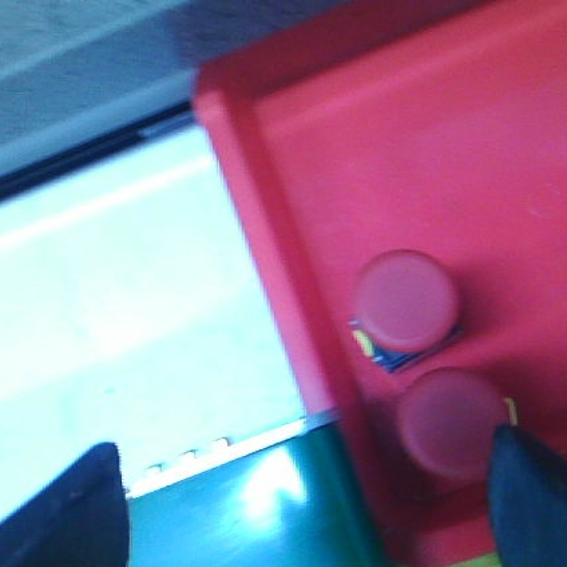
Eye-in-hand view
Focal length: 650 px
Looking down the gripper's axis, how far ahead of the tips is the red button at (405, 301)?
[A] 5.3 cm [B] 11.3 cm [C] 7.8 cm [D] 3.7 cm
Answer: B
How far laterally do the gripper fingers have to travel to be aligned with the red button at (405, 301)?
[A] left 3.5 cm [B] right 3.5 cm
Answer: B
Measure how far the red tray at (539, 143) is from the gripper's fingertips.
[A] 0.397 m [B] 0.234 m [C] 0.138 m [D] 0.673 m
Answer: B
